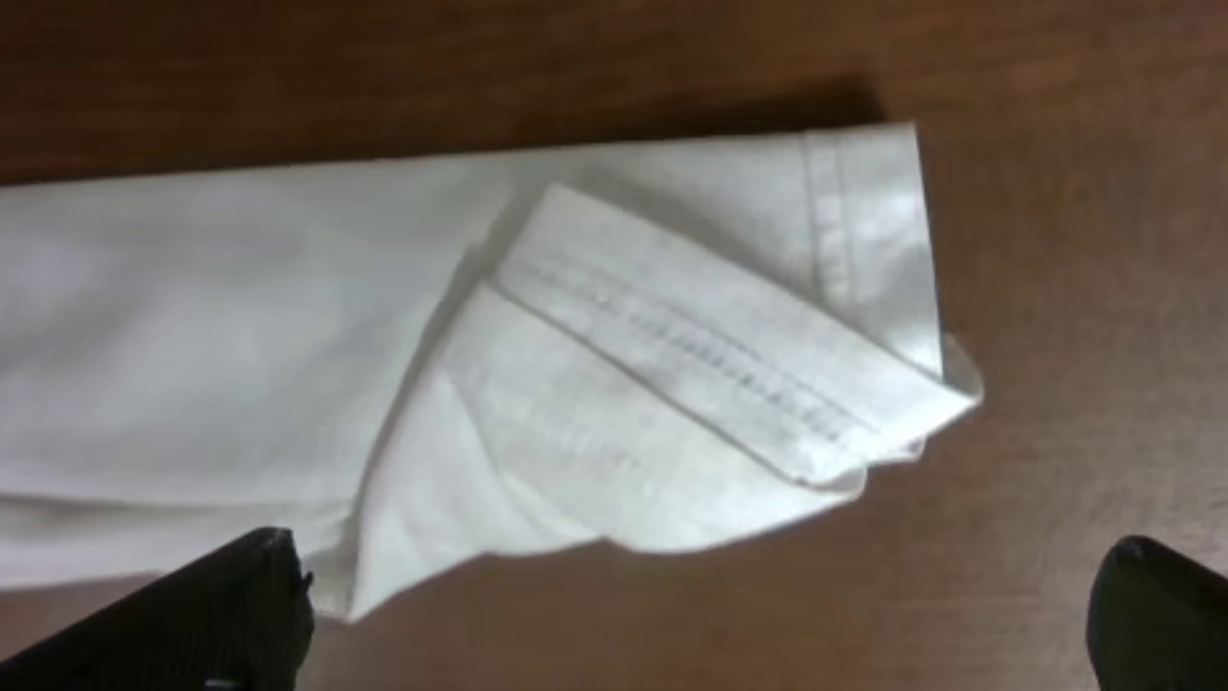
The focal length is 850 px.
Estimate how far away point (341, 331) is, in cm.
18.9
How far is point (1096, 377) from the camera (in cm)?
16.9
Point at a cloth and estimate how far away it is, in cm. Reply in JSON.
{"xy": [442, 359], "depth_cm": 16.1}
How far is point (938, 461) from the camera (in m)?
0.18
